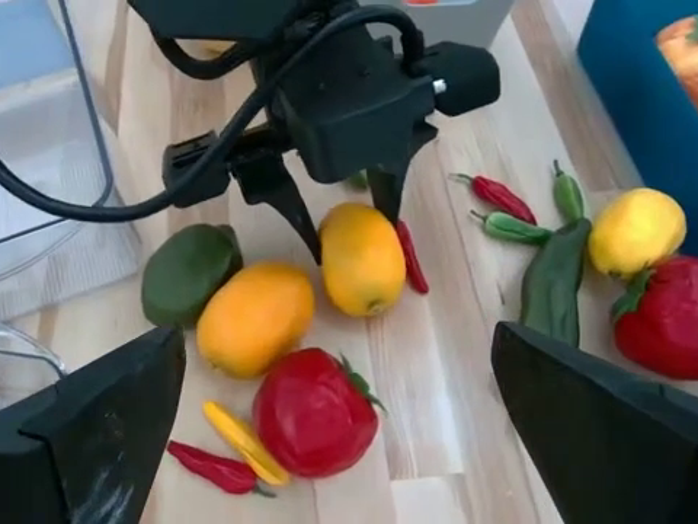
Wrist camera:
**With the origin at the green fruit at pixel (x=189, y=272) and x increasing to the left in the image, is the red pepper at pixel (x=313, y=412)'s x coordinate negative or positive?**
Negative

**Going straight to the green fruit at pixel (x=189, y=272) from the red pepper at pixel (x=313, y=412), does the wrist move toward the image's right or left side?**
Left

